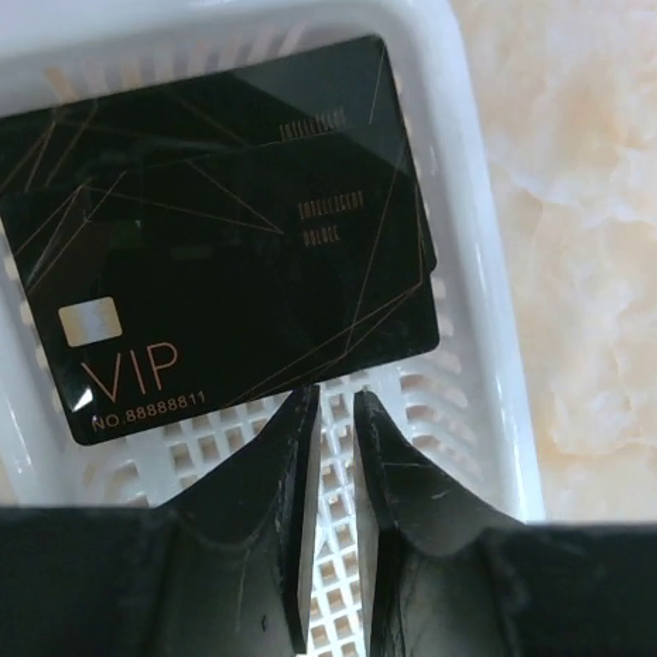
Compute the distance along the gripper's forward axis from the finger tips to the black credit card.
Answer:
0.7 inches
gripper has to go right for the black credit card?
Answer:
no
